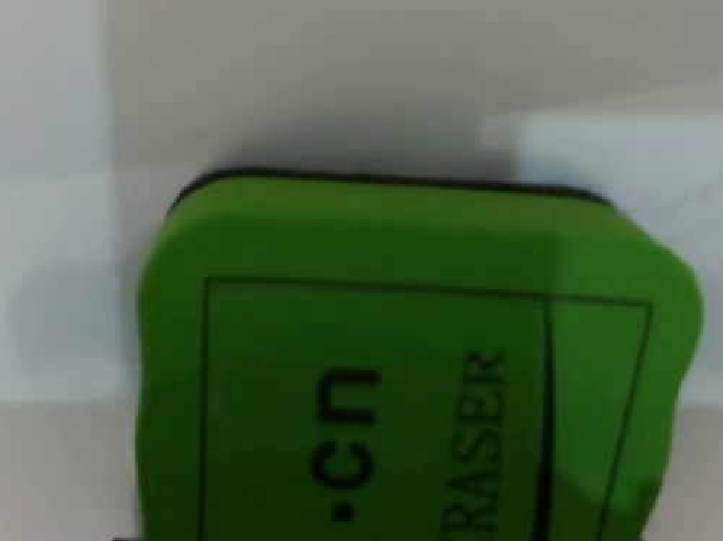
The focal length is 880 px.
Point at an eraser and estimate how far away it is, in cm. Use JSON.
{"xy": [413, 435], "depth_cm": 8.9}
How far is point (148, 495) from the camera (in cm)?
9.1
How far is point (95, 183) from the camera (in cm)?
10.2
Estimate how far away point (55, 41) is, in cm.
9.5
